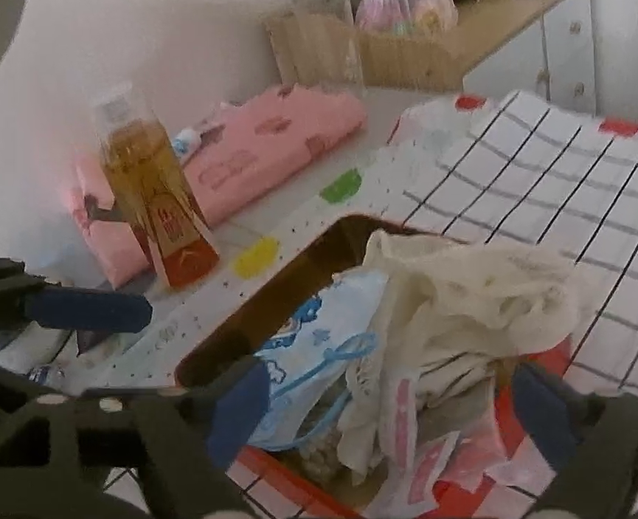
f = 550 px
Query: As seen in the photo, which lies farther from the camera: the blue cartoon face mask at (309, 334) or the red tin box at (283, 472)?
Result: The blue cartoon face mask lies farther out.
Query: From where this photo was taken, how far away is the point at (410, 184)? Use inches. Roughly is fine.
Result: 21in, roughly.
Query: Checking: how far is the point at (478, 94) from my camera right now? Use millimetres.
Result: 701mm from the camera.
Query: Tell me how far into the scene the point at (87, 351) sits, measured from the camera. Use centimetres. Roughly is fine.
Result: Its depth is about 47cm.
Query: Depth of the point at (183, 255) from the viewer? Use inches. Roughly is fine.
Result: It's 19in away.
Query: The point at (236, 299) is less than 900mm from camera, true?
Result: yes
